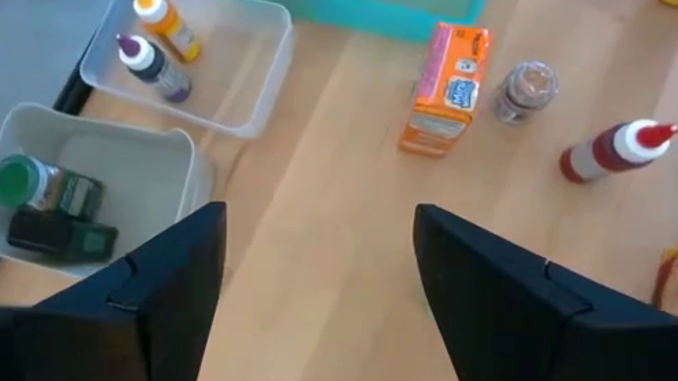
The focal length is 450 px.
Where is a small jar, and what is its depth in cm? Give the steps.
Pixel: (30, 183)
Edge pixels: (42, 211), (49, 164)
Size in the image = sqrt((49 - 42)^2 + (211 - 164)^2) = 48 px
Actual size: about 4.1 cm
Distance from the camera = focal length * actual size / size in the image = 450 * 4.1 / 48 = 38.4 cm
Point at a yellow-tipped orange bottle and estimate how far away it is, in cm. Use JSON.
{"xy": [165, 24], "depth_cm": 41.3}
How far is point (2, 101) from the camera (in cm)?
151.9
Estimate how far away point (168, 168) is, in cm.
45.7
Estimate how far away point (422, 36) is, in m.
0.427
